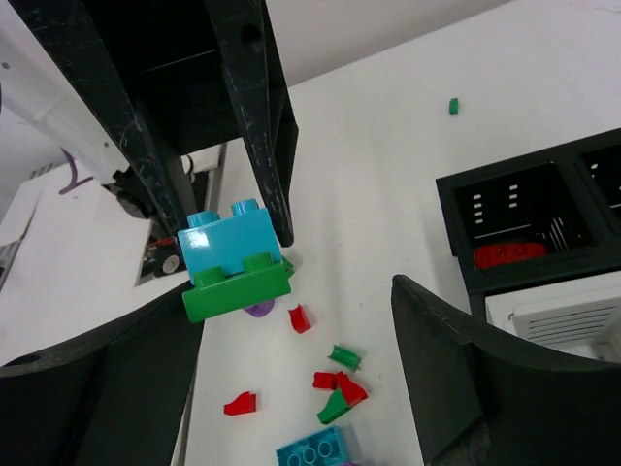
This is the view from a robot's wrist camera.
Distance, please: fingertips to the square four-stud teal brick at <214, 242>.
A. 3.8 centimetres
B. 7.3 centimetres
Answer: A
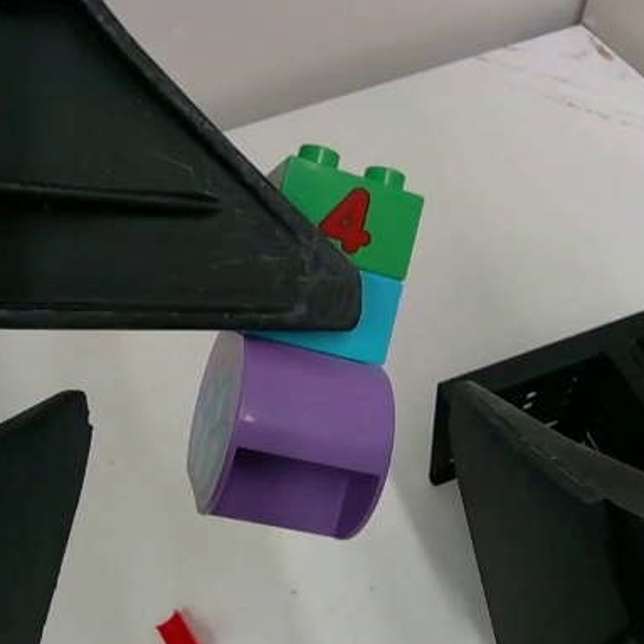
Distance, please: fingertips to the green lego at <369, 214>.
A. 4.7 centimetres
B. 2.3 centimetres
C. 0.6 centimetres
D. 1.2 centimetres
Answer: A
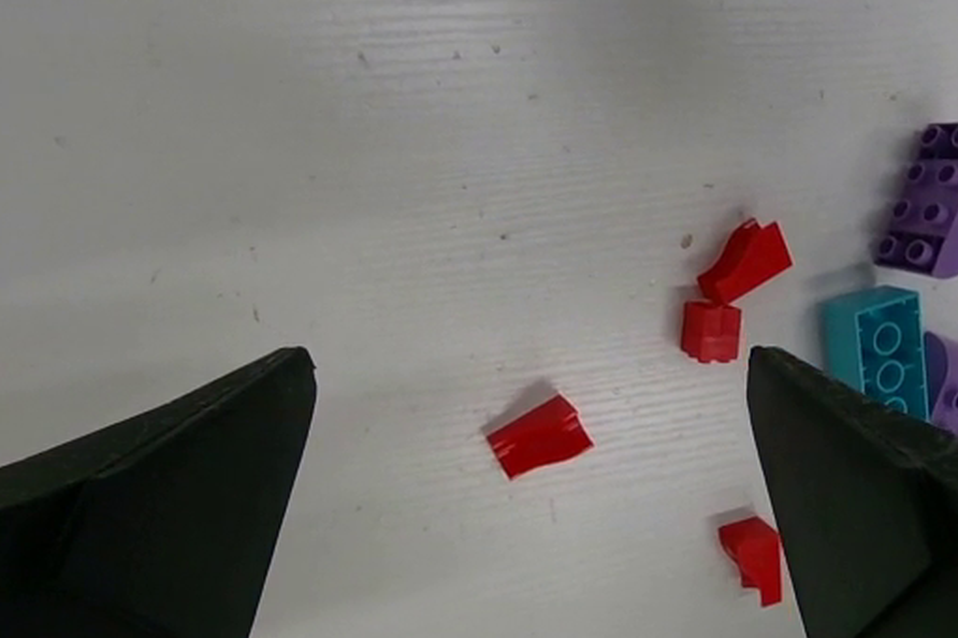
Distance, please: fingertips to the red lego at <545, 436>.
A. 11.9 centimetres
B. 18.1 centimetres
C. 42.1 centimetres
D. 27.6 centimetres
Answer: A
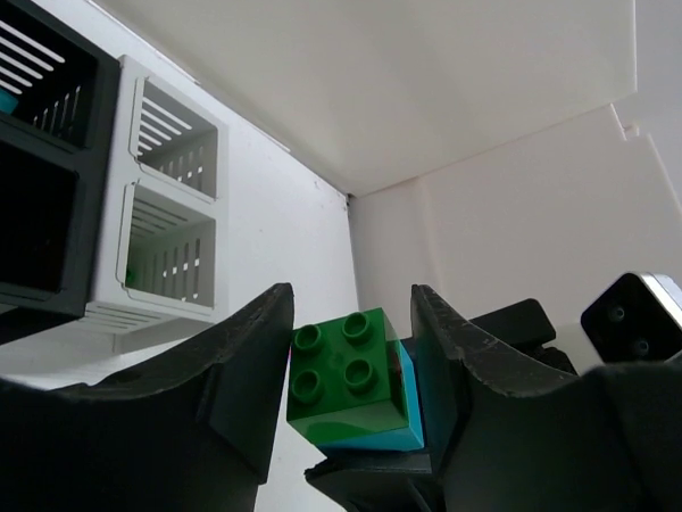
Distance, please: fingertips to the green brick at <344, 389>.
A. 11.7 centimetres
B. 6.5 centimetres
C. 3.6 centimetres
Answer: C
